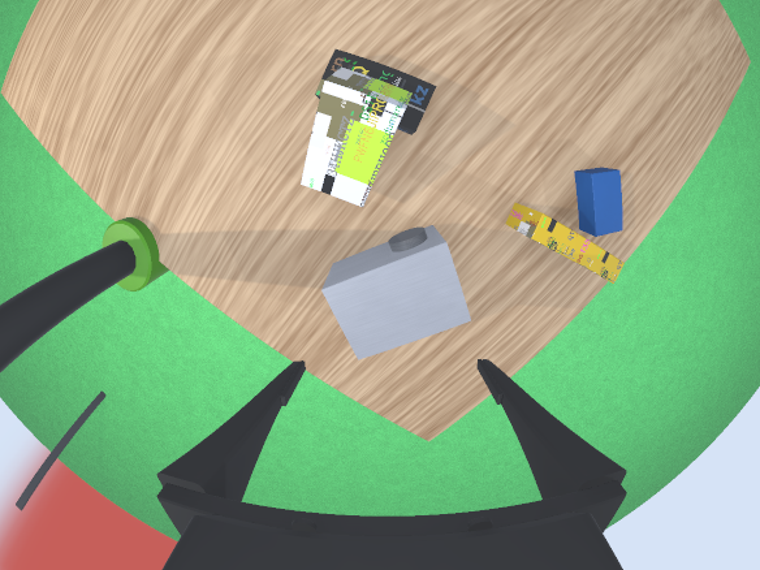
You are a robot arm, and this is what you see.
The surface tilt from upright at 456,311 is 90 degrees.
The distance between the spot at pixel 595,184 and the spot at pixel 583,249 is 0.072 m.
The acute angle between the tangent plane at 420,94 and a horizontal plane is 0 degrees.
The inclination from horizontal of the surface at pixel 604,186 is 0 degrees.
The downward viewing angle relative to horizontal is 68 degrees.
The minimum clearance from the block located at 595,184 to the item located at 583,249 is 0.008 m.
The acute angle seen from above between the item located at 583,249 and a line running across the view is 20 degrees.
